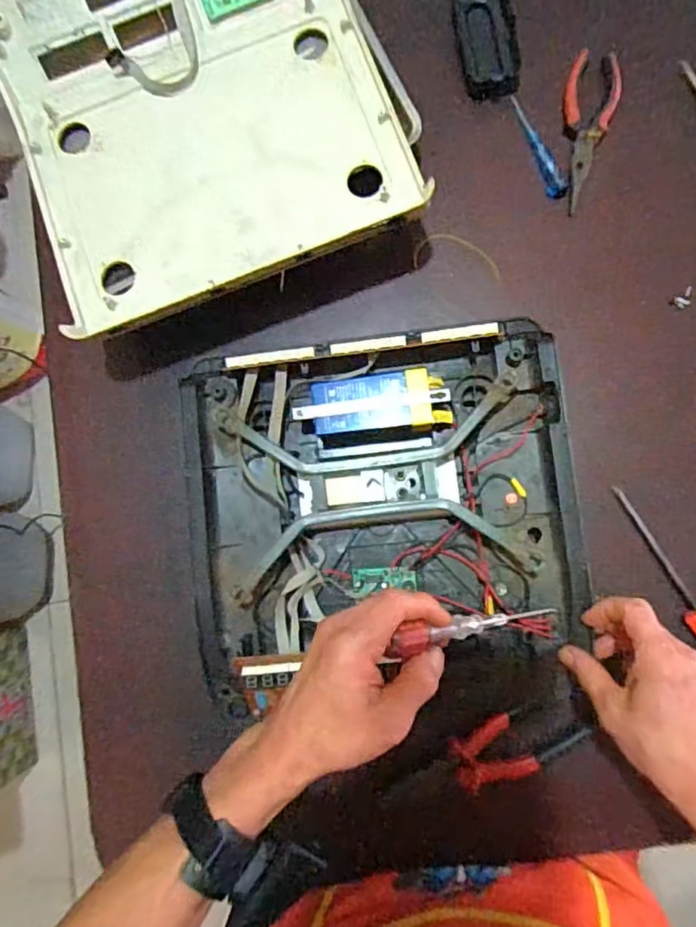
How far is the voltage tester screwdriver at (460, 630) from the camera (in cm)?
43.1
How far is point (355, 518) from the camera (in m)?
0.488
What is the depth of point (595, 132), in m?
0.557
